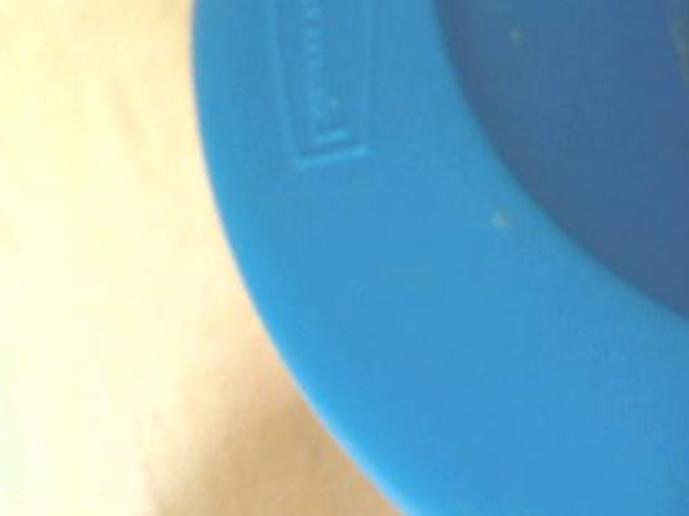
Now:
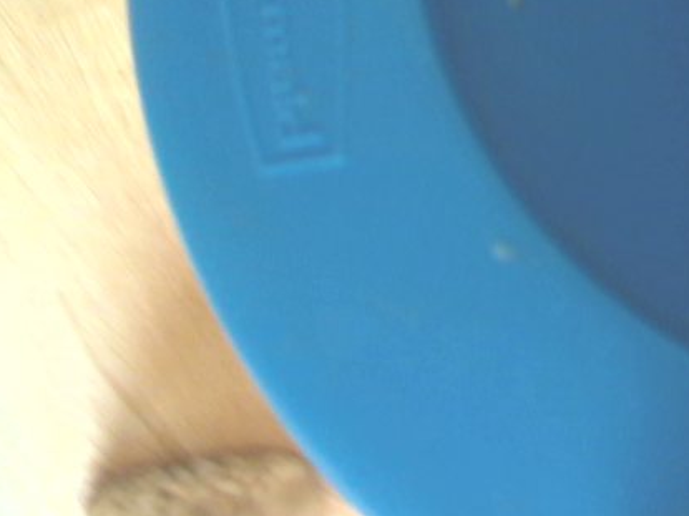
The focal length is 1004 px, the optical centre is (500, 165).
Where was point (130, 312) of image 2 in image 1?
[199, 435]
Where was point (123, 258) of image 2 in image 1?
[208, 375]
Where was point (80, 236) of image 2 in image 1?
[168, 343]
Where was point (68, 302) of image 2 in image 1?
[136, 413]
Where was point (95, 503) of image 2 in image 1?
out of view
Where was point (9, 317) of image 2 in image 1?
[67, 417]
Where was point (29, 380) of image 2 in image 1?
[70, 488]
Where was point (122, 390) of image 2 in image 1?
out of view
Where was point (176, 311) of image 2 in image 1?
[249, 442]
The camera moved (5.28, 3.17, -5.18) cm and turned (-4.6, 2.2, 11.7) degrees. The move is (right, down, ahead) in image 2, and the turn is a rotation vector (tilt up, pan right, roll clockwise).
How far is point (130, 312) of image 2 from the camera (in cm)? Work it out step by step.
In image 1: (199, 435)
Lens distortion: small
Corrected for the turn = (199, 435) rotated by (4.6, -2.2, -11.7) degrees = (216, 412)
Shift in y = 412 − 312 = 100 px
Pixels from centre = 412 − 165 = 247 px
Depth = (focal length × move down − pixels from centre × move ahead) ÷ shift = (1004 × 3.17 − 247 × (-5.18)) ÷ 100 = (3182.68 − (-1279.46)) ÷ 100 = 4462.14 ÷ 100 = 44.6 cm
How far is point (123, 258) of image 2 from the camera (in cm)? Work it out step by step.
In image 1: (208, 375)
Lens distortion: small
Corrected for the turn = (208, 375) rotated by (4.6, -2.2, -11.7) degrees = (211, 353)
Shift in y = 353 − 258 = 95 px
Pixels from centre = 353 − 165 = 188 px
Depth = (focal length × move down − pixels from centre × move ahead) ÷ shift = (1004 × 3.17 − 188 × (-5.18)) ÷ 95 = (3182.68 − (-973.84)) ÷ 95 = 4156.52 ÷ 95 = 43.8 cm
